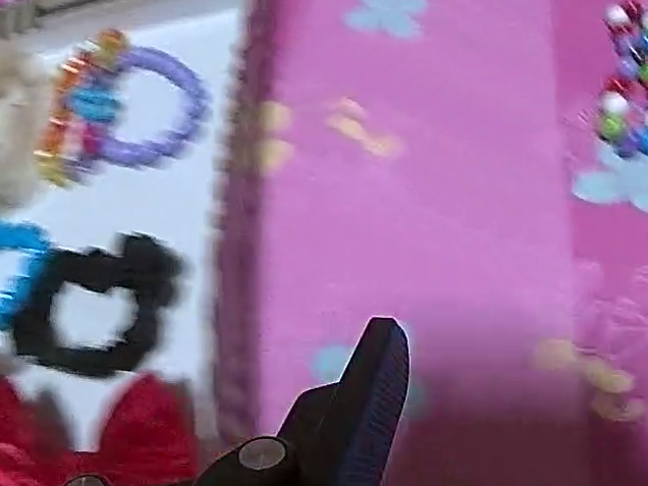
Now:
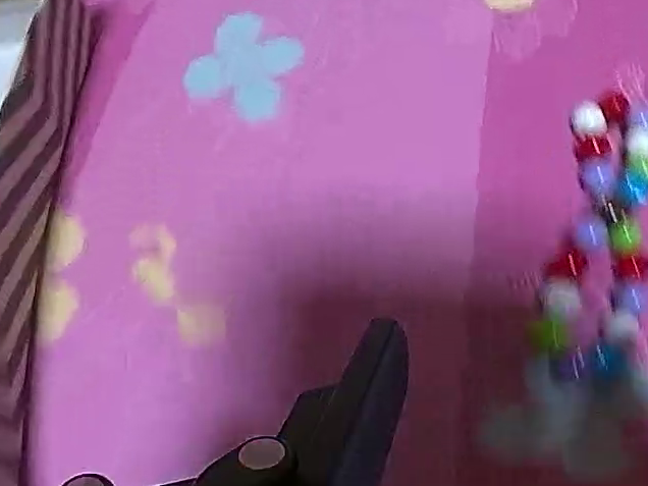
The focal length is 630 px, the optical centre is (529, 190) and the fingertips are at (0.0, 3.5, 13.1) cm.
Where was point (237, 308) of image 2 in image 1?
[412, 137]
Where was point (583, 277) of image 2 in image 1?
[626, 93]
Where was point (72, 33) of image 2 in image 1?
[261, 1]
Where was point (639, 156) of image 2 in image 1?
out of view
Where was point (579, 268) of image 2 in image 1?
[623, 87]
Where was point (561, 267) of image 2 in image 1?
[612, 87]
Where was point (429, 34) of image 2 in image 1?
out of view
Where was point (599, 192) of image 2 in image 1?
[629, 48]
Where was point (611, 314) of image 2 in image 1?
[647, 115]
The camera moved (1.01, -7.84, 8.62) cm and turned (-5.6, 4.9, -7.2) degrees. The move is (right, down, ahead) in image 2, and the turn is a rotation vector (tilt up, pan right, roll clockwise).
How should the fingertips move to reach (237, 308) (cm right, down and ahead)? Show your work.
Match in image 1: (412, 137)
Lens distortion: significant, but it mostly cancels in the depth
Without the rotation = (412, 137) rotated by (5.6, -4.9, 7.2) degrees = (365, 54)
Parallax in y = 54 - 308 = -254 px
Pixels from centre = 54 - 190 = -136 px
Depth = (focal length · move down - pixels from centre · move ahead) / parallax = (630 · (-7.84) - (-136) · 8.62) / (-254) = (-4939.2 - (-1172.32)) / (-254) = -3766.88 / (-254) = 14.8 cm
Right of the camera ≈ -7.5 cm
Down from the camera ≈ 3.0 cm
From the fingertips = (right, down, depth) - fingertips = (-7.5, 3.0, 14.8) - (0.0, 3.5, 13.1) = (-7.5, -0.5, 1.7) cm
Between the fingers? no
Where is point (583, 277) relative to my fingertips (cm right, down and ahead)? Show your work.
Match in image 1: (626, 93)
Lens distortion: small
Without the rotation = (626, 93) rotated by (5.6, -4.9, 7.2) degrees = (588, 40)
Parallax in y = 40 - 277 = -237 px
Pixels from centre = 40 - 190 = -150 px
Depth = (focal length · move down - pixels from centre · move ahead) / parallax = (630 · (-7.84) - (-150) · 8.62) / (-237) = (-4939.2 - (-1293)) / (-237) = -3646.2 / (-237) = 15.4 cm
Right of the camera = (x - centre x) · depth / focal length = (583 - 529) · 15.4 / 630 = 1.3 cm
Down from the camera = (y - centre y) · depth / focal length = (277 - 190) · 15.4 / 630 = 2.1 cm
From the fingertips = (right, down, depth) - fingertips = (1.3, 2.1, 15.4) - (0.0, 3.5, 13.1) = (1.3, -1.4, 2.3) cm
Between the fingers? no
